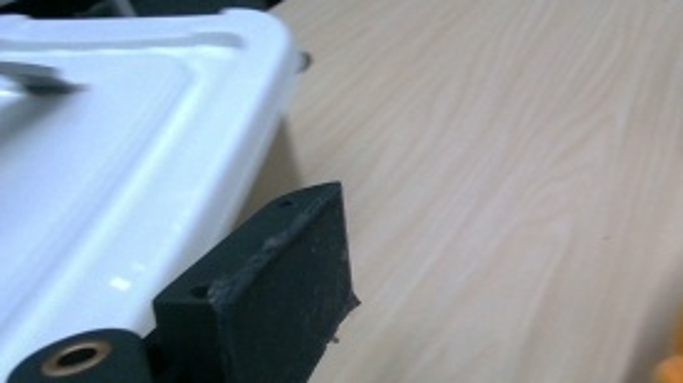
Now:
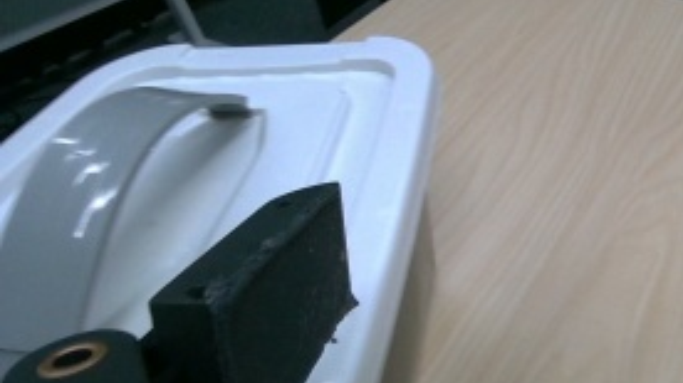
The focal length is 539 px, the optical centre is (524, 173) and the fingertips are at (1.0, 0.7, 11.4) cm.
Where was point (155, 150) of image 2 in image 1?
out of view
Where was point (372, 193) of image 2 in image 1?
[181, 174]
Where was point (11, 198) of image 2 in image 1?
out of view
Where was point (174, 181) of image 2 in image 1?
out of view
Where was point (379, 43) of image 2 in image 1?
[237, 16]
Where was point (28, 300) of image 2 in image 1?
out of view
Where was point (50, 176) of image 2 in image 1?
out of view
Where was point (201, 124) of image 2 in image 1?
[14, 101]
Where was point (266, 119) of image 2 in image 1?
[89, 95]
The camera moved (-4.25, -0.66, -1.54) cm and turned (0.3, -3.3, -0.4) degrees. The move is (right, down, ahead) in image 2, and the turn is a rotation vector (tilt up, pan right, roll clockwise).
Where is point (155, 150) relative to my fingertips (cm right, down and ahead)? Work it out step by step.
Same point in image 1: out of view, so can't triangulate
Estimated depth ~ 19.1 cm
Right of the camera = (x - centre x) * depth / focal length = (155 - 524) * 19.1 / 539 = -13.1 cm
Down from the camera = (y - centre y) * depth / focal length = (150 - 173) * 19.1 / 539 = -0.8 cm
Offset = (right, down, depth) - fingertips = (-13.1, -0.8, 19.1) - (1.0, 0.7, 11.4) = (-14.1, -1.5, 7.7) cm
Between the fingers? no
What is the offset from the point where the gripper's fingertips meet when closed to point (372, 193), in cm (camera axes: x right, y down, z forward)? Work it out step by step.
Same point in image 1: (181, 174)
Lens distortion: small
Without the rotation = (181, 174) rotated by (-0.3, 3.3, 0.4) degrees = (223, 175)
Shift in x = 223 - 372 = -149 px
Pixels from centre = 223 - 524 = -301 px
Depth = (focal length * move right - pixels from centre * move ahead) / shift = (539 * (-4.25) - (-301) * (-1.54)) / (-149) = (-2290.75 - 463.54) / (-149) = -2754.29 / (-149) = 18.5 cm
Right of the camera = (x - centre x) * depth / focal length = (372 - 524) * 18.5 / 539 = -5.2 cm
Down from the camera = (y - centre y) * depth / focal length = (193 - 173) * 18.5 / 539 = 0.7 cm
Offset = (right, down, depth) - fingertips = (-5.2, 0.7, 18.5) - (1.0, 0.7, 11.4) = (-6.2, 0.0, 7.1) cm
Between the fingers? no
